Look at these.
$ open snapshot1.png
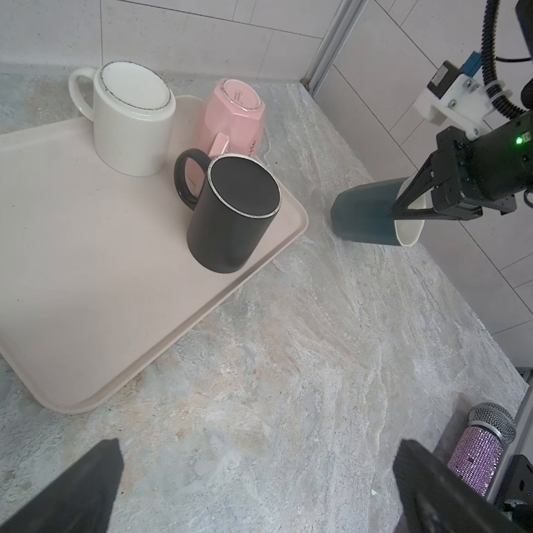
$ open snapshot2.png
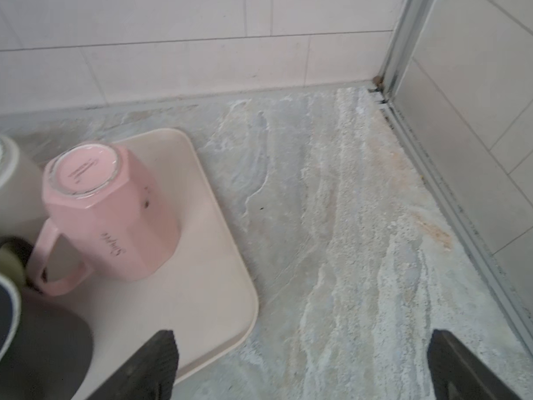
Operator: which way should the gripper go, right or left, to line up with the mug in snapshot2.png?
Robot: left
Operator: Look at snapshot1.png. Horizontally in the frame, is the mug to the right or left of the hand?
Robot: left
